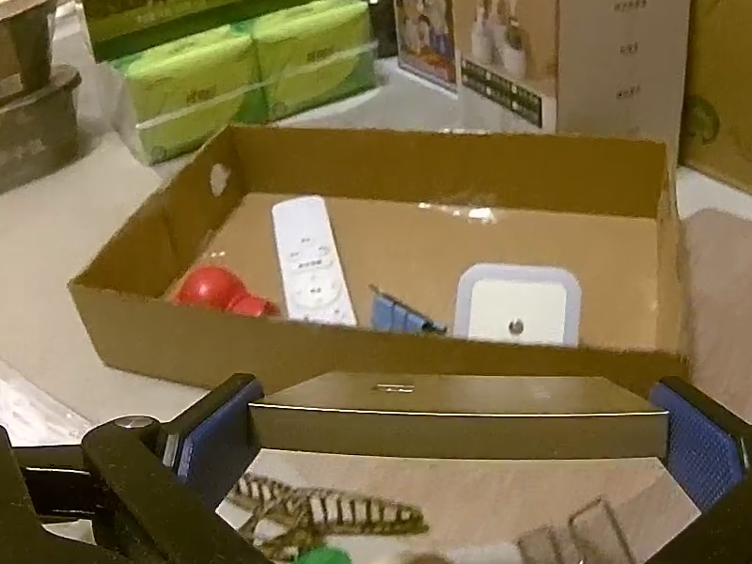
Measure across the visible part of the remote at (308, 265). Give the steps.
Physical size ≈ 3.8 cm
Opposite edges: (281, 273), (338, 257)
Size in the image = √((338 − 281)² + (273 − 257)²) = 59 px
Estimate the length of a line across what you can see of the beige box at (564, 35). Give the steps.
Physical size ≈ 17.5 cm
Opposite edges: (456, 25), (685, 48)
Size in the image = √((685 − 456)² + (48 − 25)²) = 230 px
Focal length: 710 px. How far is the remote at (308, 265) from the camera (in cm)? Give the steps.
Distance from the camera = focal length × physical size ÷ size in the image = 710 × 3.8 ÷ 59 = 45.7 cm
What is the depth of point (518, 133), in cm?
47.9
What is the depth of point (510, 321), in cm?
35.1
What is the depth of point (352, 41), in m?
0.693
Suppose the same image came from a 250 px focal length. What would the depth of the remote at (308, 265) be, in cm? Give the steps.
Distance from the camera = focal length × physical size ÷ size in the image = 250 × 3.8 ÷ 59 = 16.1 cm
